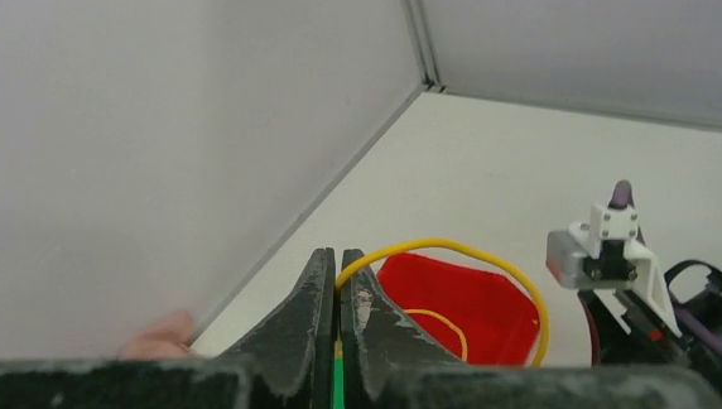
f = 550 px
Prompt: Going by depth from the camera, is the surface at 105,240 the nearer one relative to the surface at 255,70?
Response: Yes

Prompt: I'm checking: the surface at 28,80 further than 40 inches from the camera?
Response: No

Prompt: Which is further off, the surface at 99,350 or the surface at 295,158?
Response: surface at 295,158

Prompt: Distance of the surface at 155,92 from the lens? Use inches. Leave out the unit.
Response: 25.8

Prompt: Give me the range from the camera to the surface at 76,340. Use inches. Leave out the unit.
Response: 25.6

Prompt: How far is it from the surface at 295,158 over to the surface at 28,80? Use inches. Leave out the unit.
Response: 15.9

